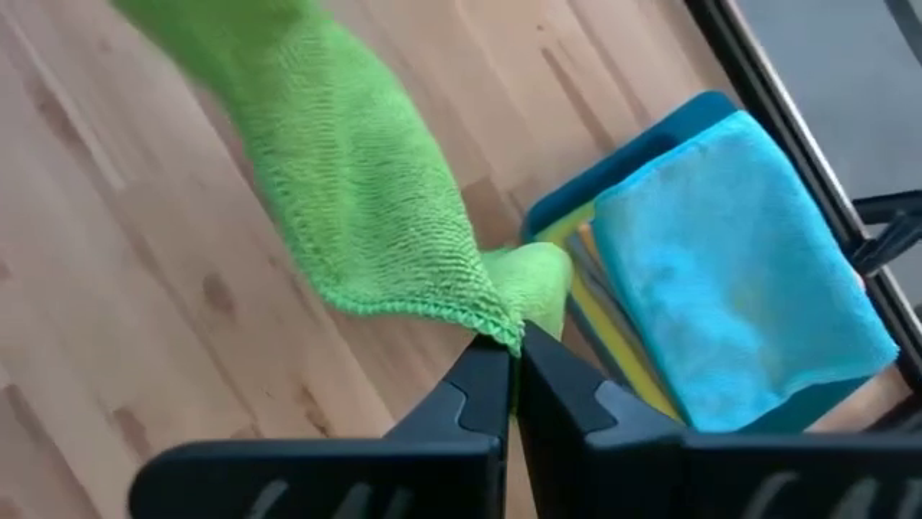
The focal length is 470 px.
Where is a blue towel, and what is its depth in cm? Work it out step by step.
Position in the image: (728, 267)
Endpoints: (664, 156), (796, 391)
Size in pixels = sqrt((796 - 664)**2 + (391 - 156)**2) = 270 px
Actual size ~ 18.8 cm
Depth = focal length * actual size / size in pixels = 470 * 18.8 / 270 = 32.7 cm
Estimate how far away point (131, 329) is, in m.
0.360
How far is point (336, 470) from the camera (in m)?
0.035
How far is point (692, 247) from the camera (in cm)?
32.3
